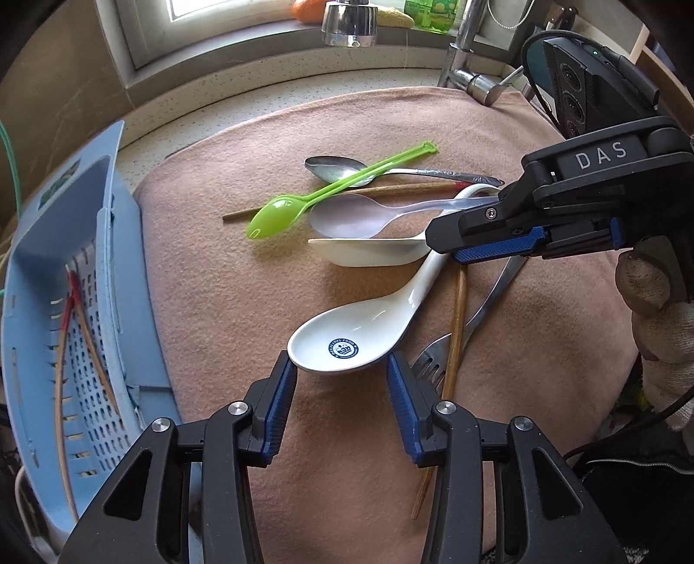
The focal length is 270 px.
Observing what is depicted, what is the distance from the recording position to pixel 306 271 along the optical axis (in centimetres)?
15.7

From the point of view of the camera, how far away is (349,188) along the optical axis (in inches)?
7.04

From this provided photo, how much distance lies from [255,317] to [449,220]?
0.117 metres

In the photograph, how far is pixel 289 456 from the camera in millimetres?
117

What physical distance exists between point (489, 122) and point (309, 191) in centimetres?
24.3

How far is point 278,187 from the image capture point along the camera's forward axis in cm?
17.9

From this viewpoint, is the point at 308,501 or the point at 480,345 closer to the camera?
the point at 308,501

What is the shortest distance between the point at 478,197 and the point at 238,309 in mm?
182

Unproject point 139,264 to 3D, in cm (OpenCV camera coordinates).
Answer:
(-14.4, -1.7, 15.0)

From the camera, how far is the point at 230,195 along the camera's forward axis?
174 mm

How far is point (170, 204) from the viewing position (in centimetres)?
16.9

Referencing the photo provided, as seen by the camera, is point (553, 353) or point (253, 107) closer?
point (553, 353)

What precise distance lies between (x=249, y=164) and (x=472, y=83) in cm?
31.1

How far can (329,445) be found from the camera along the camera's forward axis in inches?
4.77

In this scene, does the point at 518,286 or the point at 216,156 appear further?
the point at 216,156

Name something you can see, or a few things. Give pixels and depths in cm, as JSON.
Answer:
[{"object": "white ceramic soup spoon", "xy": [347, 334], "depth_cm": 13.0}]

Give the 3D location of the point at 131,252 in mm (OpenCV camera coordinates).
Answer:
(-146, -25, 141)

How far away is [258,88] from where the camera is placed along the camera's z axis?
0.305 meters
